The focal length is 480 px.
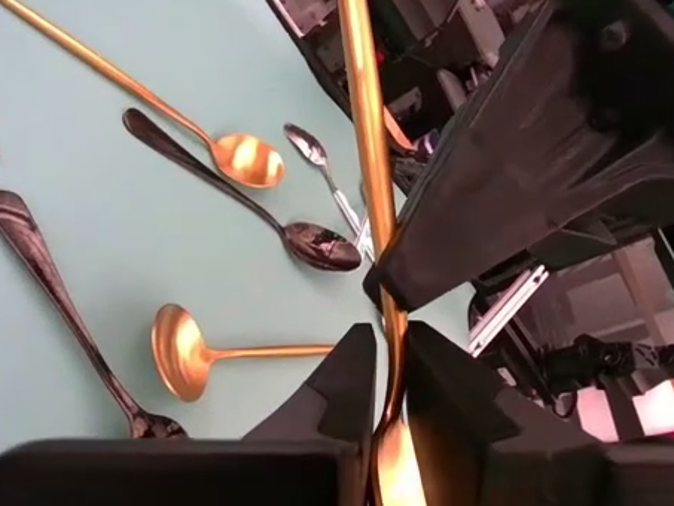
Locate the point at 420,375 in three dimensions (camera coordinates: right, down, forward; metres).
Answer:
(0.015, 0.022, 0.085)

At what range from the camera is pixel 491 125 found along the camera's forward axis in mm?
102

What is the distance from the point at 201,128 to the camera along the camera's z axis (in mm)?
341

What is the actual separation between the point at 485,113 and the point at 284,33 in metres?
0.46

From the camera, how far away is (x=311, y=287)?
374 millimetres

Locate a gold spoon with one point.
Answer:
[366,149]

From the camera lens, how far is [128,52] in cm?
31.0

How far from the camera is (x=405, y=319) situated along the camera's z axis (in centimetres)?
10.0

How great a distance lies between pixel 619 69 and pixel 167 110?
0.919 feet

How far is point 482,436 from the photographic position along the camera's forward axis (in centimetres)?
6.0

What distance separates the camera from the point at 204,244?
29.9cm

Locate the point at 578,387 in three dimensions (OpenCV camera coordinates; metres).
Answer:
(0.376, 0.210, 0.741)

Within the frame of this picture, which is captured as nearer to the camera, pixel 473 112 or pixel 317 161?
pixel 473 112

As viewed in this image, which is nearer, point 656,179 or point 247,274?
point 656,179

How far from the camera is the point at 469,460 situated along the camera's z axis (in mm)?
63

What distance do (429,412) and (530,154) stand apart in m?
0.06

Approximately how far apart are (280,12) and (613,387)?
0.68m

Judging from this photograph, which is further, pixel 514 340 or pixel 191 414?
pixel 514 340
